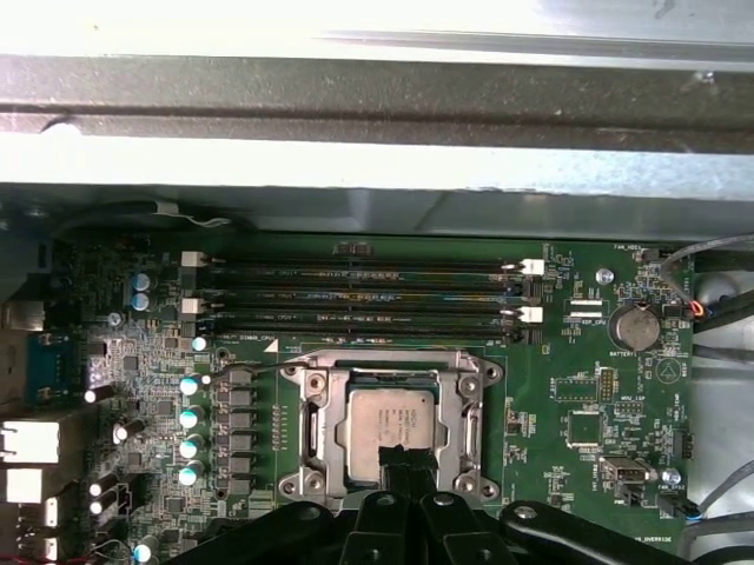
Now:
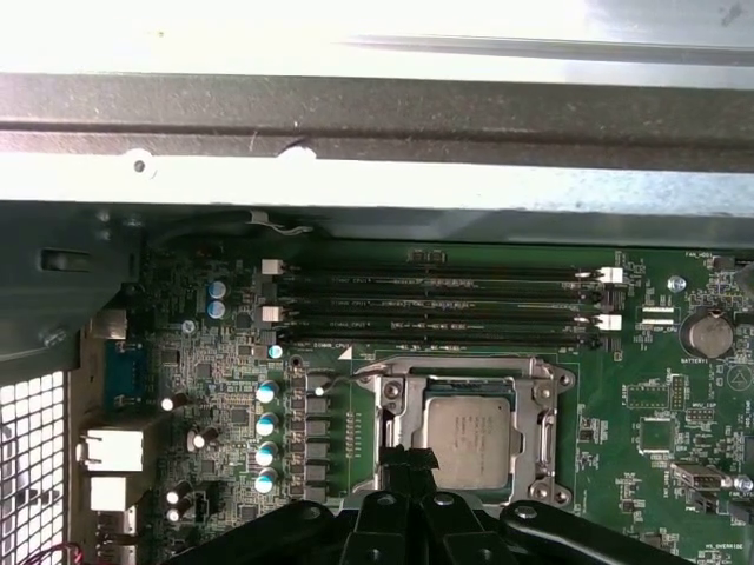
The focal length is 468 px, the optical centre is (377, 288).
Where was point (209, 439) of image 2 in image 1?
[134, 431]
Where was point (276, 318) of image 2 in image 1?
[195, 310]
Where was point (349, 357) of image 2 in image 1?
[275, 349]
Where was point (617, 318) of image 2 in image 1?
[538, 310]
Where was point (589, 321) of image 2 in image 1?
[514, 314]
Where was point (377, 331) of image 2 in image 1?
[303, 323]
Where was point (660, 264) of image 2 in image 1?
[588, 256]
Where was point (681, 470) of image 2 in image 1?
[608, 463]
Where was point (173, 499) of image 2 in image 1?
[96, 491]
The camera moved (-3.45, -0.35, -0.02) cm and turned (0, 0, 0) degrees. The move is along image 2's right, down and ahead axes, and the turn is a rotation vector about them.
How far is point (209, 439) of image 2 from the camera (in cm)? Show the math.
In image 1: (134, 431)
Lens distortion: small
With the camera's turn undone = (134, 431) rotated by (0, 0, 0) degrees = (134, 431)
Disparity in x = 134 - 209 = -75 px
Pixels from centre = 134 - 377 = -243 px
Depth = (focal length * move right - pixels from centre * move ahead) / disparity = (468 * (-3.45) - (-243) * (-0.02)) / (-75) = (-1614.6 - 4.86) / (-75) = -1619.46 / (-75) = 21.6 cm
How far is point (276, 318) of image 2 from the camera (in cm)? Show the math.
In image 1: (195, 310)
Lens distortion: small
With the camera's turn undone = (195, 310) rotated by (0, 0, 0) degrees = (195, 310)
Disparity in x = 195 - 276 = -81 px
Pixels from centre = 195 - 377 = -182 px
Depth = (focal length * move right - pixels from centre * move ahead) / disparity = (468 * (-3.45) - (-182) * (-0.02)) / (-81) = (-1614.6 - 3.64) / (-81) = -1618.24 / (-81) = 20.0 cm
